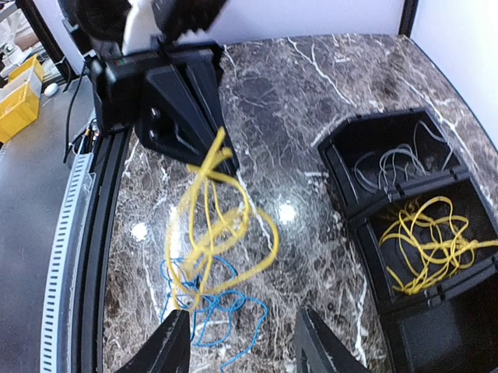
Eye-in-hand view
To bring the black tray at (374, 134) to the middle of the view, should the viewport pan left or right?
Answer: right
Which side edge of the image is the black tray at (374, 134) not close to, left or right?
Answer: left
